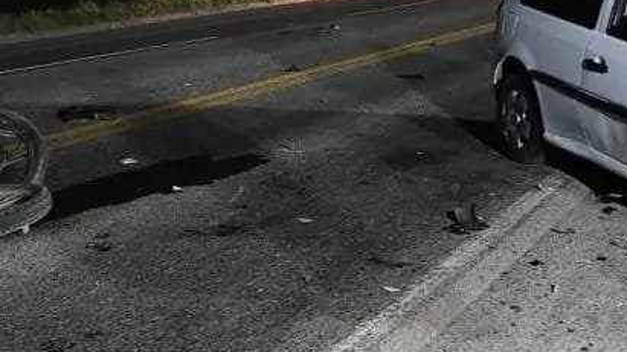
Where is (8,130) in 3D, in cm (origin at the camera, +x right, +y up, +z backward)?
(-182, 28, -593)

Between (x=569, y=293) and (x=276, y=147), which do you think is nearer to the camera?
(x=569, y=293)

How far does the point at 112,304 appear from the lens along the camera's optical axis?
4616 mm

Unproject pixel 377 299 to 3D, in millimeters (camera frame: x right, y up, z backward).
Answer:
(309, -581, -4537)

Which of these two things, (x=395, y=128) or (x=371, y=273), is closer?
(x=371, y=273)

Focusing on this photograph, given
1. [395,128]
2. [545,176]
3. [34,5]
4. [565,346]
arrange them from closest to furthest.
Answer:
[565,346] < [545,176] < [395,128] < [34,5]

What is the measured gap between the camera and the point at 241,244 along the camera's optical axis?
5397 millimetres

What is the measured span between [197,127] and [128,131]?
1.90 ft

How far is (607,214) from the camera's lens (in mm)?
5782

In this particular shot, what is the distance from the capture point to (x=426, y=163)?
23.2 ft

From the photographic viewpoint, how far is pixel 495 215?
5769 mm

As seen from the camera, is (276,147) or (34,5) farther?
(34,5)

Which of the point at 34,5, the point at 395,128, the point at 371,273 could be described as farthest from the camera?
the point at 34,5

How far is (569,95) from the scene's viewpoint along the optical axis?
20.0 feet

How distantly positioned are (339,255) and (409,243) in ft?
1.41

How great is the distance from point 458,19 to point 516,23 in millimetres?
10280

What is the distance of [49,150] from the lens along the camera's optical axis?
7502 millimetres

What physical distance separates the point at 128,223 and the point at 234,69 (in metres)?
5.92

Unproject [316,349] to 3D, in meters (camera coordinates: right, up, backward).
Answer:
(0.02, -0.72, -4.03)

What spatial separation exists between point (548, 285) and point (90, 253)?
244 cm

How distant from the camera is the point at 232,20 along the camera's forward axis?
772 inches

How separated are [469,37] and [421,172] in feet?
25.8

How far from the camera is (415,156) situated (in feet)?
24.0
